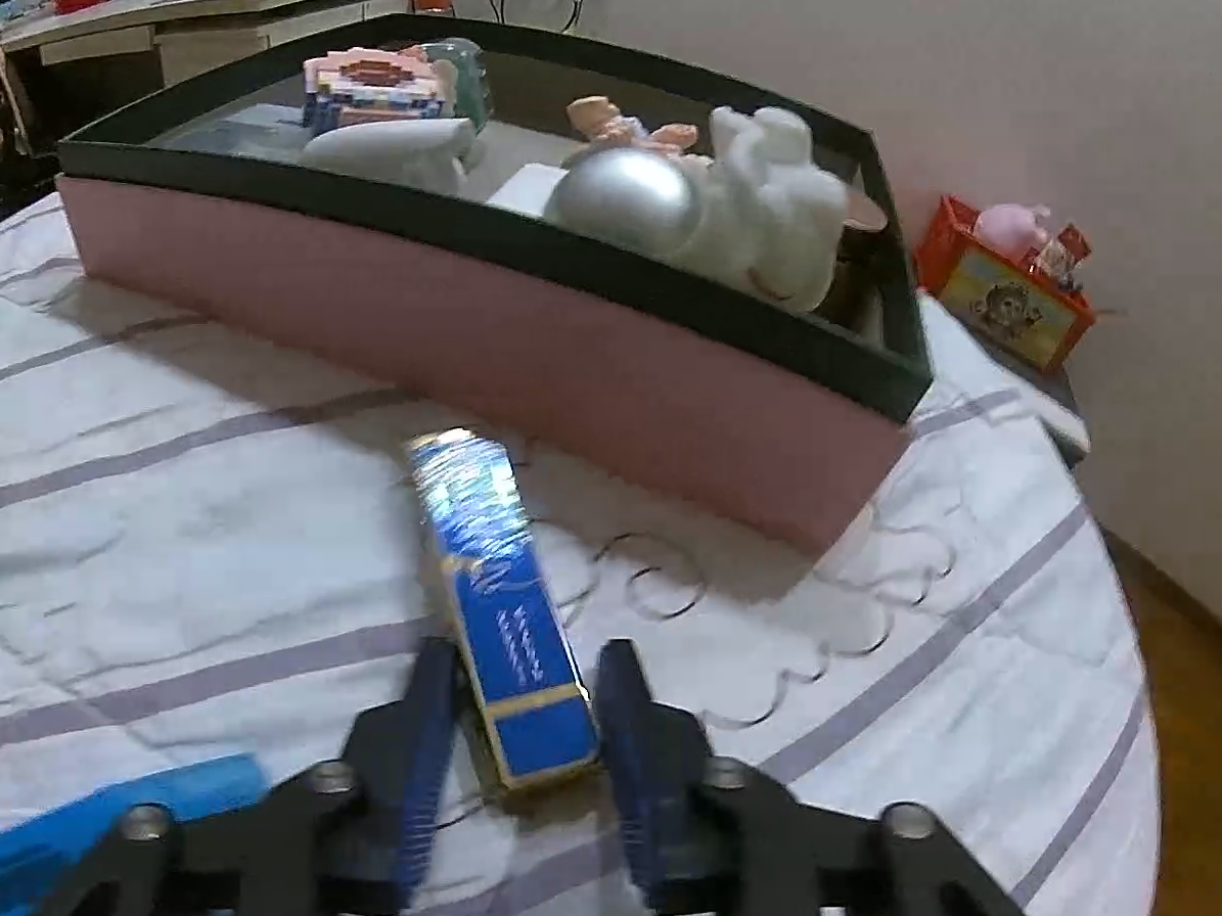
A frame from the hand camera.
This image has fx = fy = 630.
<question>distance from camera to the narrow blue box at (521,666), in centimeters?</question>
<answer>About 10.9 centimeters.</answer>
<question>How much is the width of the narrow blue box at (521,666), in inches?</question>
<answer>0.7 inches</answer>
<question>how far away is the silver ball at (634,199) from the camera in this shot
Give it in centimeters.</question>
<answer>12.6 centimeters.</answer>
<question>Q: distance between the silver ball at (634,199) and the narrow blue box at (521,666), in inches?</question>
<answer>They're about 3.9 inches apart.</answer>
